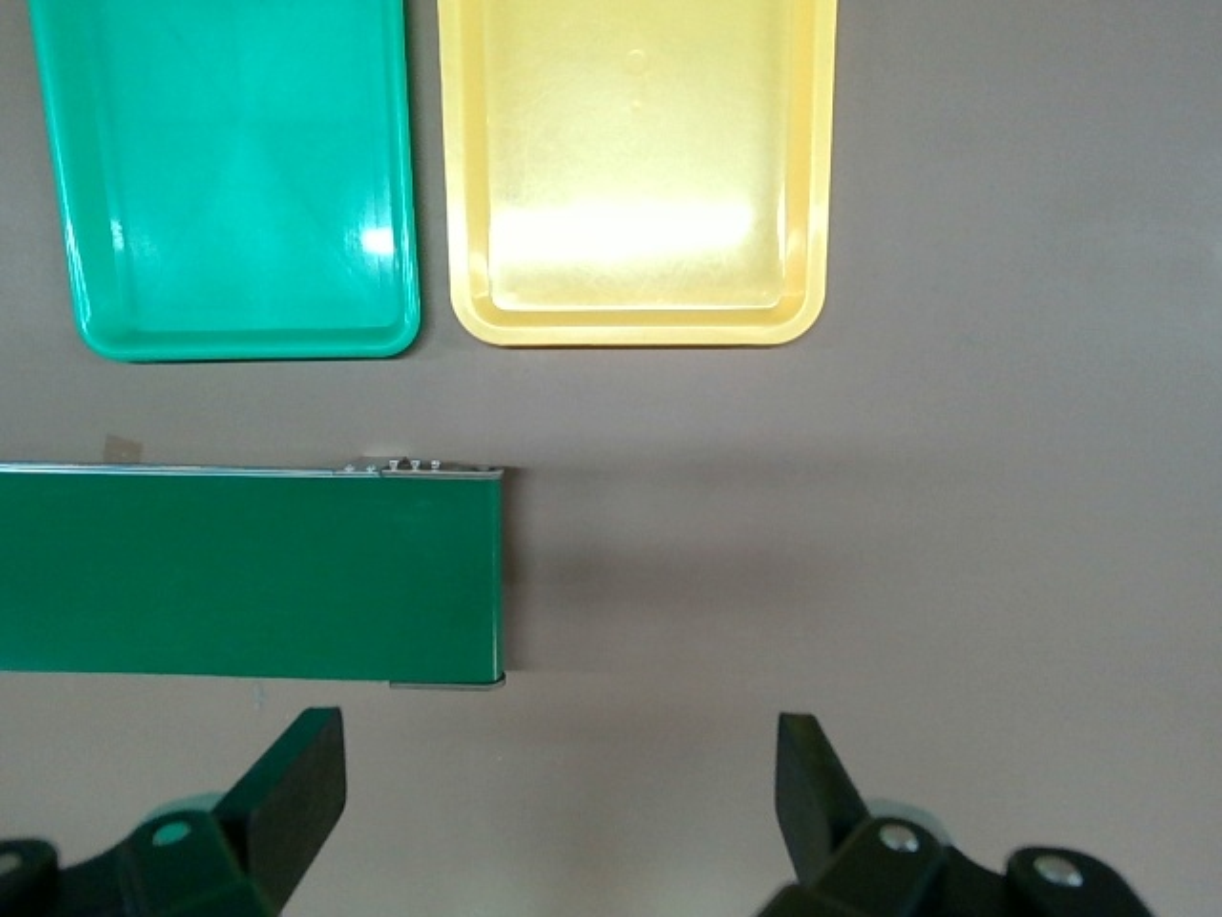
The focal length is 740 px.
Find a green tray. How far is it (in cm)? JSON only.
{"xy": [231, 151], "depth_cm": 53.2}
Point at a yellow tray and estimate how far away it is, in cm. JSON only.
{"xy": [638, 144], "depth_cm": 52.4}
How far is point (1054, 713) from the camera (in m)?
0.595
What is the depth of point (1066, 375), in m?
0.547
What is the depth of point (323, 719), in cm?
14.1
